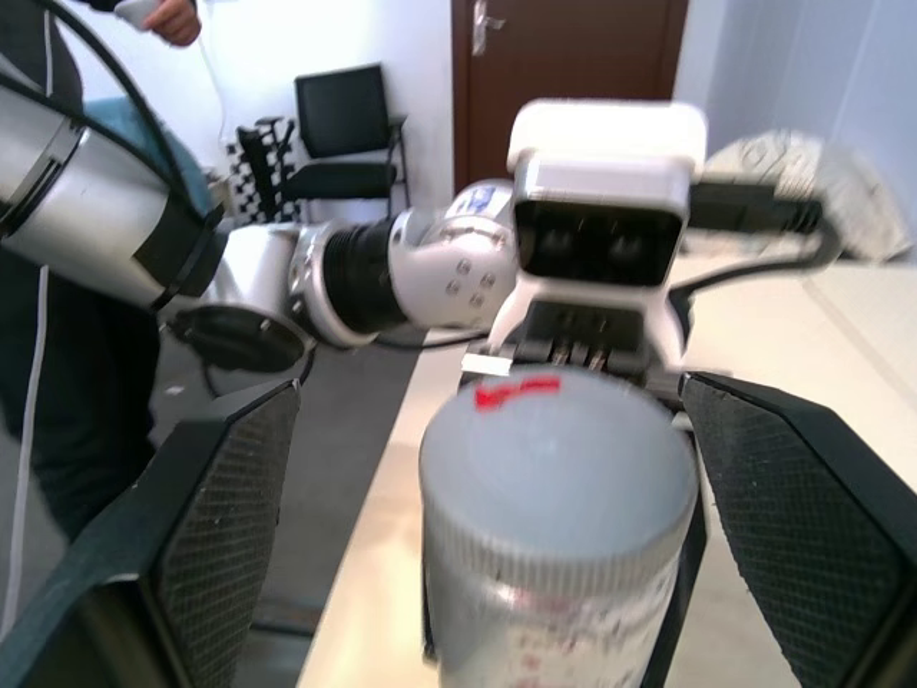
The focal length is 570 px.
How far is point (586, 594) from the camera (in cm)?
8.5
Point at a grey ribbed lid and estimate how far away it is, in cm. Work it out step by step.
Location: (559, 490)
Endpoints: (422, 451), (691, 508)
Size in pixels = √((691 − 422)² + (508 − 451)²) = 275 px
Real size ≈ 4.6 cm
Depth = focal length × real size / size in pixels = 570 × 4.6 / 275 = 9.5 cm
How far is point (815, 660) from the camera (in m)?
0.067
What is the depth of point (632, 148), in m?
0.135
